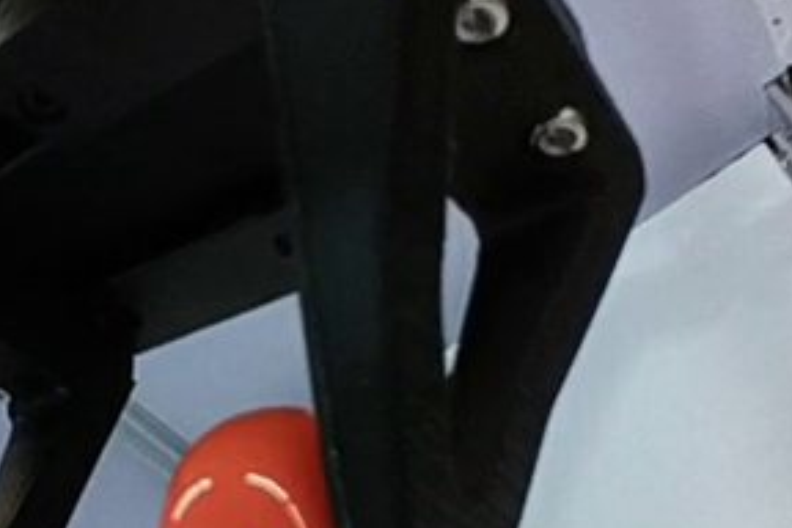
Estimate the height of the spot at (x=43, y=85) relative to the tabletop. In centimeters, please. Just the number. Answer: 44.6
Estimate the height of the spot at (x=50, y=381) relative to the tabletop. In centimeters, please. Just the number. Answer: 41.2
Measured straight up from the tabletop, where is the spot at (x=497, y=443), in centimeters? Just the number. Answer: 39.3
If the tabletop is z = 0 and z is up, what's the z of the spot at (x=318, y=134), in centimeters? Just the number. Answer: 42.7
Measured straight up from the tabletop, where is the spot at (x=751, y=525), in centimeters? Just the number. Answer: 0.0
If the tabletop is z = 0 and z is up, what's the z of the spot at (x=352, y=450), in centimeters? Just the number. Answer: 41.0
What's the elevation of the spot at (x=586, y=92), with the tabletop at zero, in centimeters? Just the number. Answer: 40.3
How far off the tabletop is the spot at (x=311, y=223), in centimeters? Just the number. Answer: 42.3
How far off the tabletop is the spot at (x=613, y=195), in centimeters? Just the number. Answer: 38.9
